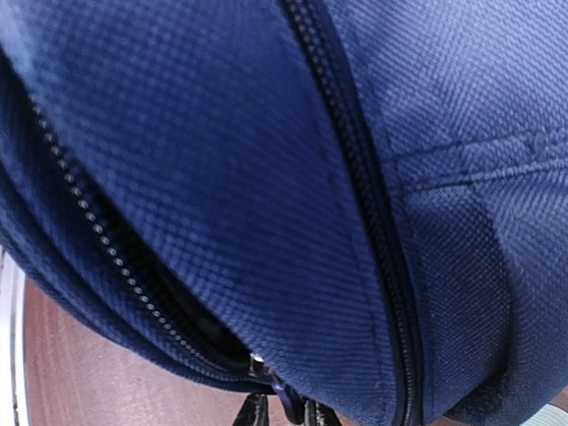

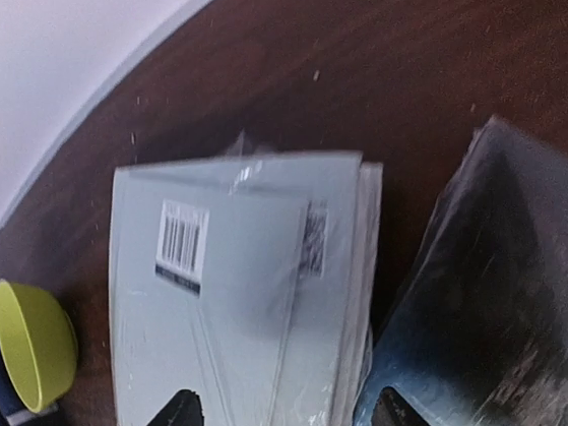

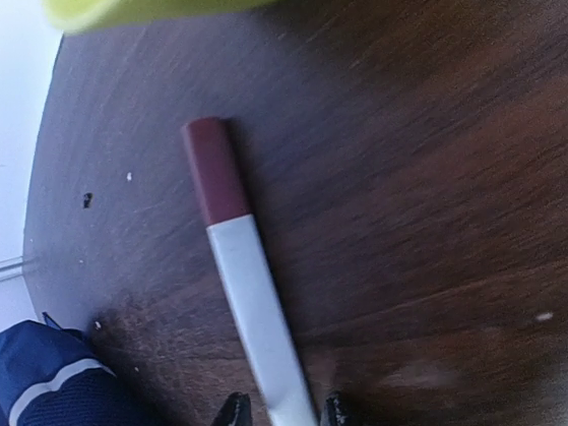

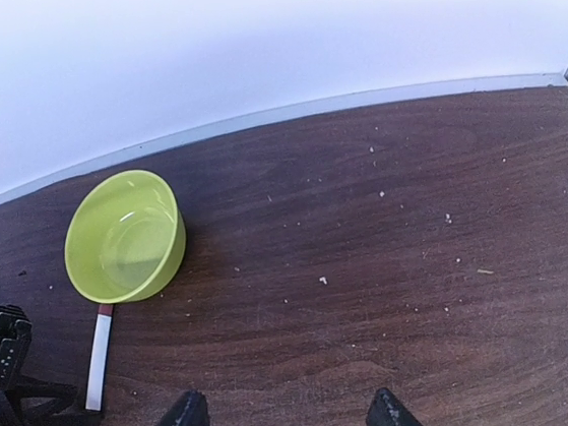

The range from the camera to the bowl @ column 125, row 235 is twenty-nine centimetres.
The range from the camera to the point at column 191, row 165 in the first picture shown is four centimetres.
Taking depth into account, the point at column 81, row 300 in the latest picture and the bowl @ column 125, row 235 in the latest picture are eight centimetres apart.
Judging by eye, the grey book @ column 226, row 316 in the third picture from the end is twelve centimetres from the camera.
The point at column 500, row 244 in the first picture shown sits five centimetres from the camera.
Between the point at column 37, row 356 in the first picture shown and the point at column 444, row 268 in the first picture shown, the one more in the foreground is the point at column 444, row 268 in the first picture shown.
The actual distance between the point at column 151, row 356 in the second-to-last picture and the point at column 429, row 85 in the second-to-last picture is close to eighteen centimetres.
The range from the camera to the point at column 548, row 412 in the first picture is fourteen centimetres.
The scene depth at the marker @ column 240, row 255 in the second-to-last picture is nine centimetres.
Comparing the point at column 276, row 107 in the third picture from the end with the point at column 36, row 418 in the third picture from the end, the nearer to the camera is the point at column 276, row 107 in the third picture from the end.
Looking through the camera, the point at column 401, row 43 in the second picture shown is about thirteen centimetres away.
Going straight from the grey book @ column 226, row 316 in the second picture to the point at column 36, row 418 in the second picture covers thirty-one centimetres.
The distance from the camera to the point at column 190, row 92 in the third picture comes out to eleven centimetres.
